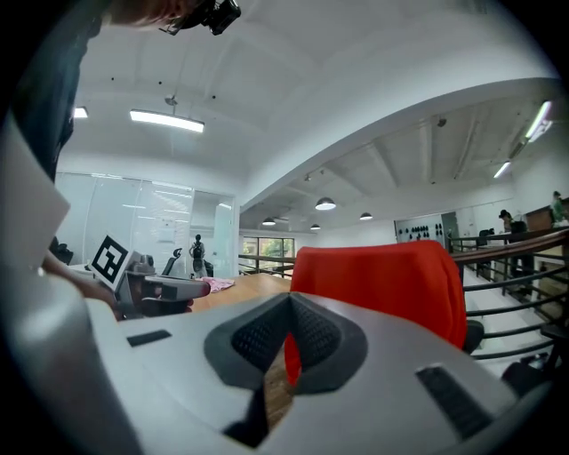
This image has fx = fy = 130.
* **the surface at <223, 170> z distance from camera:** 3.13 meters.
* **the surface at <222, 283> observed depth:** 1.16 meters.
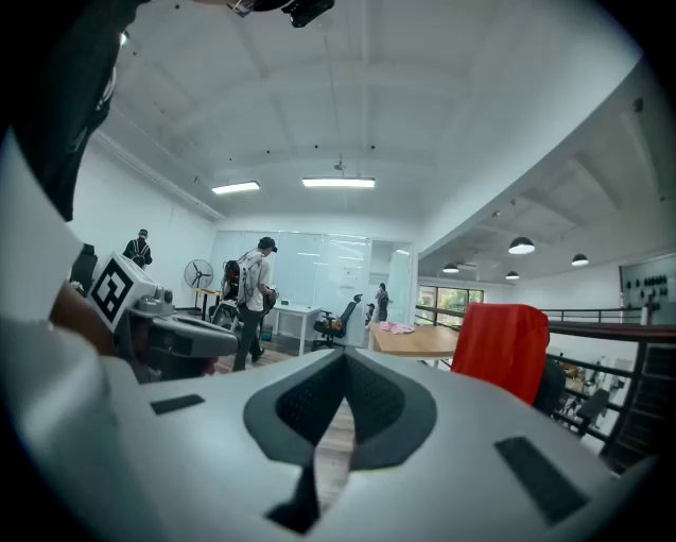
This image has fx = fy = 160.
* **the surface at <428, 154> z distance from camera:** 2.50 meters.
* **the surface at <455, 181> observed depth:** 1.97 meters.
